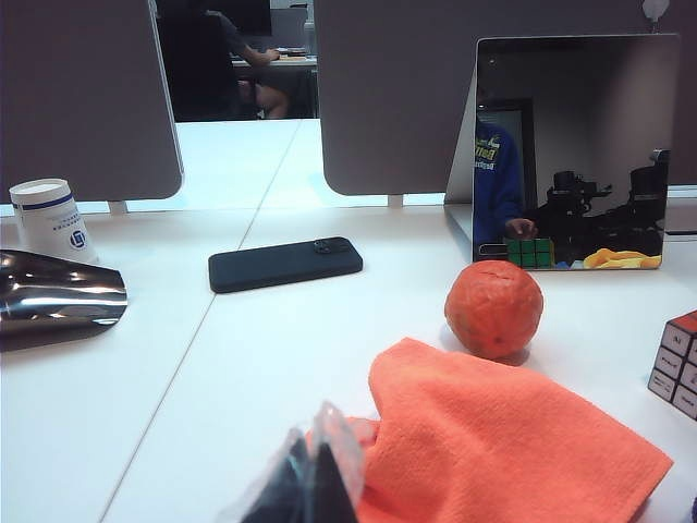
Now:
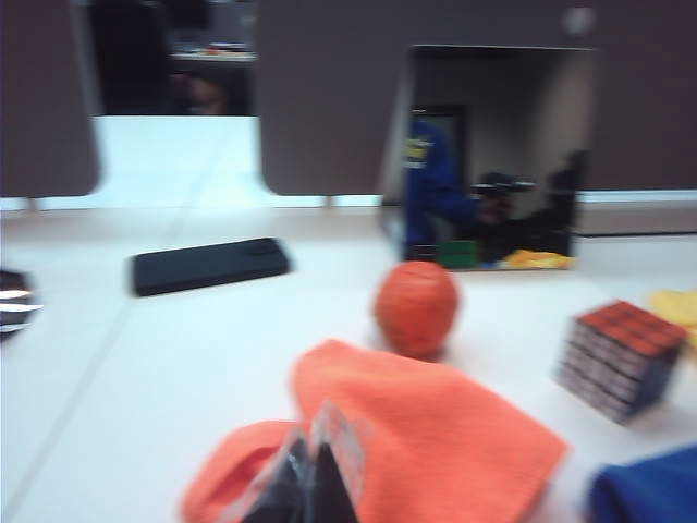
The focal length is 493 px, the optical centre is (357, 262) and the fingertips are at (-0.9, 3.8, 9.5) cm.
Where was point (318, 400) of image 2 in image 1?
[399, 400]
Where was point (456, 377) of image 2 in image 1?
[543, 382]
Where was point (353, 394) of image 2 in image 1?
[434, 396]
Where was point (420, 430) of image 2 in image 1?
[507, 436]
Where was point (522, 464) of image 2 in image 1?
[620, 477]
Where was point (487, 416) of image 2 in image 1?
[579, 424]
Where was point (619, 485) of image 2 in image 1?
out of view
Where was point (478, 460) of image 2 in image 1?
[571, 470]
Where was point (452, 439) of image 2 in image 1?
[541, 446]
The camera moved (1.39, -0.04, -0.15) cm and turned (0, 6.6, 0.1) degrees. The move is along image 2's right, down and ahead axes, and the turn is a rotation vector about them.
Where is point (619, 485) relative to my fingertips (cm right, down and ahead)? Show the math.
Same point in image 1: out of view, so can't triangulate
Depth ≈ 25.5 cm
Right of the camera ≈ 13.4 cm
Down from the camera ≈ 11.4 cm
Offset = (right, down, depth) - fingertips = (13.4, 11.4, 25.5) - (-0.9, 3.8, 9.5) = (14.3, 7.6, 16.0) cm
Between the fingers? no
